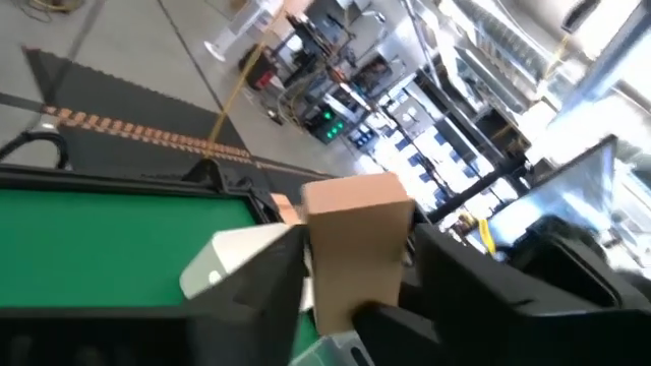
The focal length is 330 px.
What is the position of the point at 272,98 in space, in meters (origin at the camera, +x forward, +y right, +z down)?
(4.400, -0.749, -1.175)

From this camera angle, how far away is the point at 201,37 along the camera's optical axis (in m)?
3.90

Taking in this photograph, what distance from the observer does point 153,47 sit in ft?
9.14

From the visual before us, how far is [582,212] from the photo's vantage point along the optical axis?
99.3 cm

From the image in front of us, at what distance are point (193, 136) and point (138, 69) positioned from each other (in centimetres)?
64.8

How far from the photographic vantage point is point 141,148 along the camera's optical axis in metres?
1.86

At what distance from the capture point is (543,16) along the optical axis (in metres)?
3.36

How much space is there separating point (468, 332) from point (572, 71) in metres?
4.34

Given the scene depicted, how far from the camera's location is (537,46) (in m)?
3.53

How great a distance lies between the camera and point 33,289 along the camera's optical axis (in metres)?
0.29

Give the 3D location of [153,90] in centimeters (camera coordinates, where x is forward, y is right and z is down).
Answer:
(235.1, -125.8, -68.3)

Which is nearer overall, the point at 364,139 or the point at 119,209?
the point at 119,209

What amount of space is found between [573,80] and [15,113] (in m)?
4.52

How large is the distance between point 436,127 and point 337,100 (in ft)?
4.67

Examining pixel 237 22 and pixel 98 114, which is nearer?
pixel 98 114

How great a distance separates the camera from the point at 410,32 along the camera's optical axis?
4.52 m

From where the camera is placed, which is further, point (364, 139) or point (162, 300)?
point (364, 139)

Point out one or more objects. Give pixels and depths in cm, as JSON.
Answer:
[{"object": "salmon-pink bar", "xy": [355, 244], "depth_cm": 10.9}]
